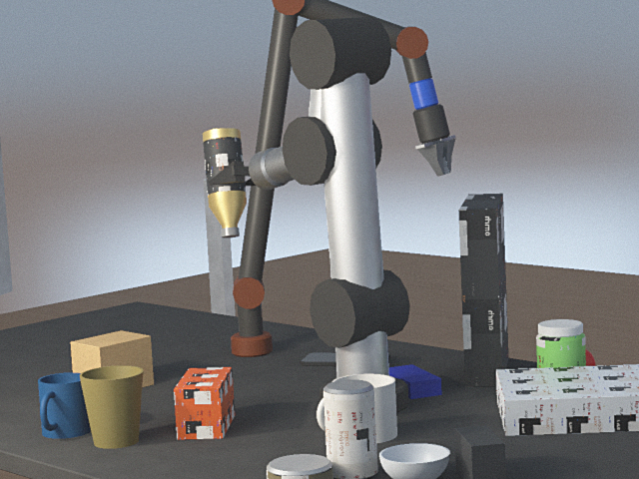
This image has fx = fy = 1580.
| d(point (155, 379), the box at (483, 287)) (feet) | 1.9 |
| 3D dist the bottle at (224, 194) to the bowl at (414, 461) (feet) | 2.3 |
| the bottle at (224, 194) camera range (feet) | 8.5 |
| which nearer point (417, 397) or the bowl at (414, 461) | bowl at (414, 461) |
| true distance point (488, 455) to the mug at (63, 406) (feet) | 2.2 |
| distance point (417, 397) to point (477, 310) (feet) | 0.6 |
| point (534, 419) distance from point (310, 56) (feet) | 2.0 |
